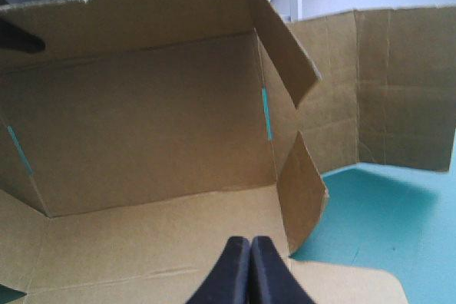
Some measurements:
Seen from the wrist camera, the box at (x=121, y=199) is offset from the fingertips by 5.8 inches left.
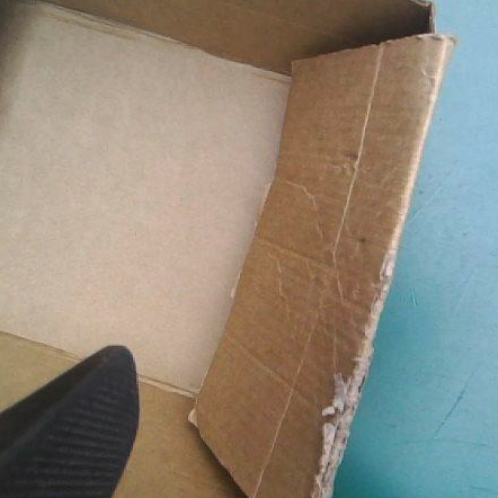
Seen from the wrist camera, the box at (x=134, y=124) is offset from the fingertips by 4.0 inches left.
